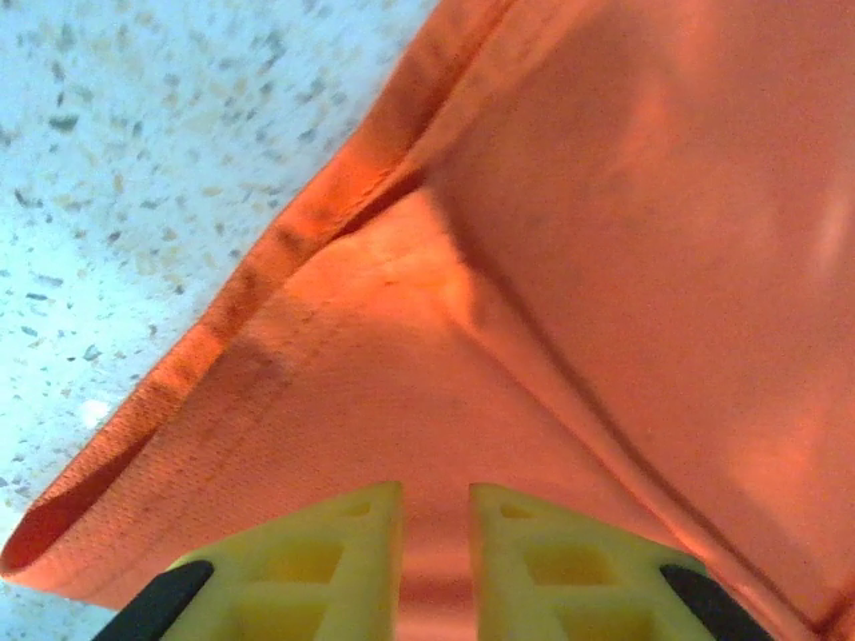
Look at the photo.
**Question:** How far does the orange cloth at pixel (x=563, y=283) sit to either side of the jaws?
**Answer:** 4 centimeters to the right

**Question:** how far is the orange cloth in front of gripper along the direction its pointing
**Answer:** about 7 centimeters

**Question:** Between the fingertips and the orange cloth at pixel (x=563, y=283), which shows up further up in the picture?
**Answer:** the orange cloth at pixel (x=563, y=283)

